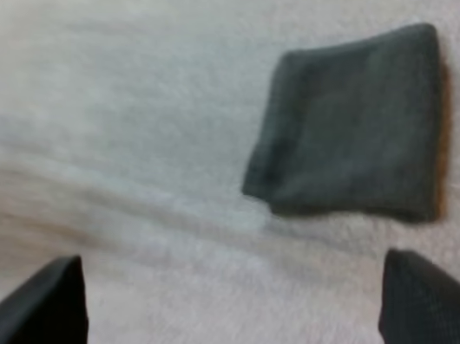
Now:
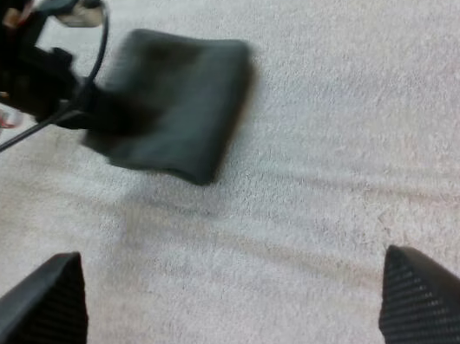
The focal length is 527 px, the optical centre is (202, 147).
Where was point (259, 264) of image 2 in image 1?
[242, 255]
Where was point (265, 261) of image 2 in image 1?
[247, 251]
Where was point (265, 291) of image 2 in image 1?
[247, 282]
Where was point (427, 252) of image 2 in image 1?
[413, 245]
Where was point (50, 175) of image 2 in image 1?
[23, 157]
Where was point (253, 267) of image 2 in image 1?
[235, 257]
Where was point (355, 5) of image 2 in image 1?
out of view
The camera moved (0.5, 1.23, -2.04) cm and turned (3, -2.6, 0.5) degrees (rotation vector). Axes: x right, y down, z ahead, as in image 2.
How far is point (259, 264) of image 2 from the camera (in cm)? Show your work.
In image 1: (242, 255)
Lens distortion: small
With the camera's turn undone = (242, 255) rotated by (-3, 2.6, -0.5) degrees = (268, 284)
Disparity in y = 284 - 264 = 20 px
Pixels from centre = 284 - 147 = 137 px
Depth = (focal length * move down - pixels from centre * move ahead) / disparity = (527 * 1.23 - 137 * (-2.04)) / 20 = (648.21 - (-279.48)) / 20 = 927.69 / 20 = 46.4 cm
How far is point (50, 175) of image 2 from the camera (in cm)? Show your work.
In image 1: (23, 157)
Lens distortion: small
With the camera's turn undone = (23, 157) rotated by (-3, 2.6, -0.5) degrees = (49, 186)
Disparity in y = 186 - 175 = 11 px
Pixels from centre = 186 - 147 = 39 px
Depth = (focal length * move down - pixels from centre * move ahead) / disparity = (527 * 1.23 - 39 * (-2.04)) / 11 = (648.21 - (-79.56)) / 11 = 727.77 / 11 = 66.2 cm
